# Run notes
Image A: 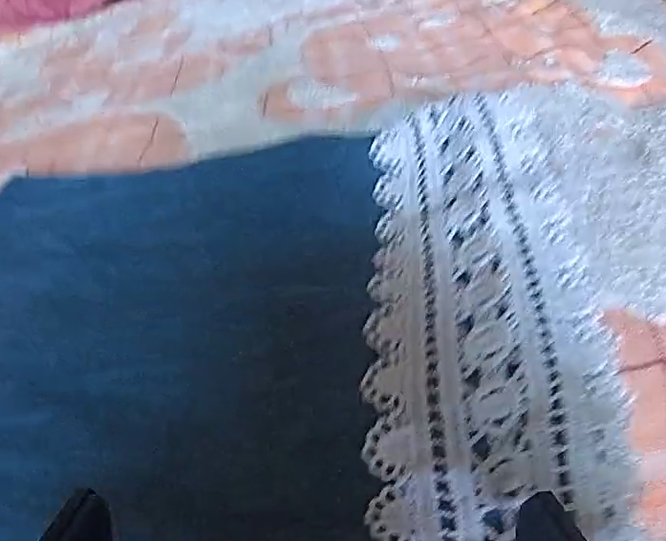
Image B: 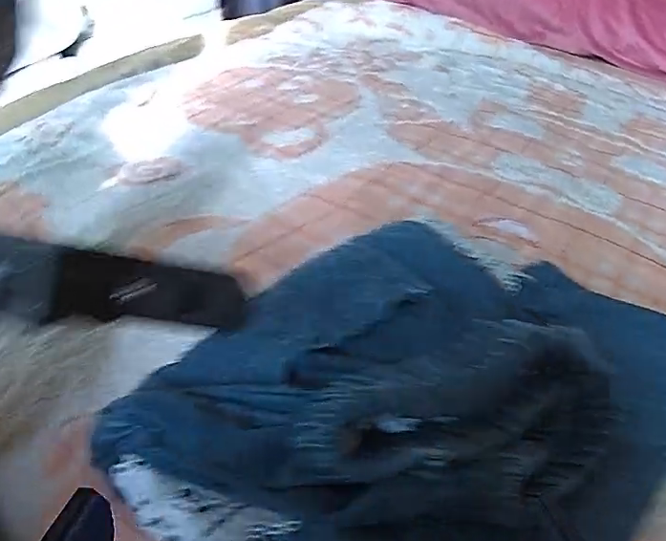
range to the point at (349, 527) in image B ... 19cm
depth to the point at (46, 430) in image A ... 18cm
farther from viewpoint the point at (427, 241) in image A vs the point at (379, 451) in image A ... the point at (427, 241) in image A
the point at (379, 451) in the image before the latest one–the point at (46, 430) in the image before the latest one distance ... 11cm
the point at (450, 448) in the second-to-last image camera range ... 14cm
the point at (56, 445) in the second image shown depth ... 25cm
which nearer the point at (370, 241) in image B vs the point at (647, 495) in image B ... the point at (647, 495) in image B
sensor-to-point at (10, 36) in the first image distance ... 70cm
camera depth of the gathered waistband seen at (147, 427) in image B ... 21cm
